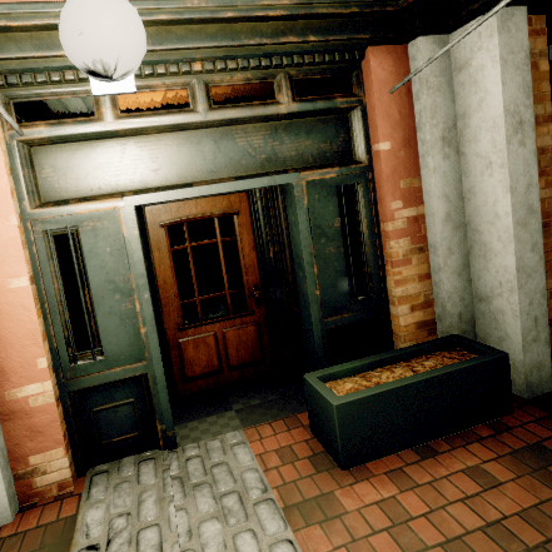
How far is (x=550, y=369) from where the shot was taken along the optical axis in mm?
3630

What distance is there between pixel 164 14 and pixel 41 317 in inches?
93.3

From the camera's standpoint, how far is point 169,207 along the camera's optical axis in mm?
4193

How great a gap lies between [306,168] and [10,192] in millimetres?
2317

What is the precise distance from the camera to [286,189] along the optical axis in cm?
358

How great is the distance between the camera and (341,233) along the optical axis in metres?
3.70

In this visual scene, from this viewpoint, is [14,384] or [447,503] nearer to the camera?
[447,503]

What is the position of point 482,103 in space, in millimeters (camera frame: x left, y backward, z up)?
(-1649, -3282, 1403)

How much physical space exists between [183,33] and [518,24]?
254 cm

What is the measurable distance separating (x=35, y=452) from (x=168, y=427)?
0.98 metres

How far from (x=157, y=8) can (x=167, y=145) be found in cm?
96

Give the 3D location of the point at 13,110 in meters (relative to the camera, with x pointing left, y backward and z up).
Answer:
(1.91, -2.68, 1.20)

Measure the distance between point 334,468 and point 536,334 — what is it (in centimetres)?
201

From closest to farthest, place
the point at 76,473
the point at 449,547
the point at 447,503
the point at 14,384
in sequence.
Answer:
the point at 449,547, the point at 447,503, the point at 14,384, the point at 76,473

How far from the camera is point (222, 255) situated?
4470 millimetres

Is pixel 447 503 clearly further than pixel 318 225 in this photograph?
No

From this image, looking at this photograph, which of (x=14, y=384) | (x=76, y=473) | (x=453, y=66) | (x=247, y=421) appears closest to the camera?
(x=14, y=384)

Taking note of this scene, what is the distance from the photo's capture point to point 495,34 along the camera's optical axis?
9.98ft

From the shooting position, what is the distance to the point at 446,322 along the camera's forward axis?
3819mm

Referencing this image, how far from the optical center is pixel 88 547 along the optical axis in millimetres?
2481

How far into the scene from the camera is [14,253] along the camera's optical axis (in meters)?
2.68

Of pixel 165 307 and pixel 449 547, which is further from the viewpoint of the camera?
pixel 165 307

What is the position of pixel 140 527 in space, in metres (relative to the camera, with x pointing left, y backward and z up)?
(0.87, -2.60, -1.58)
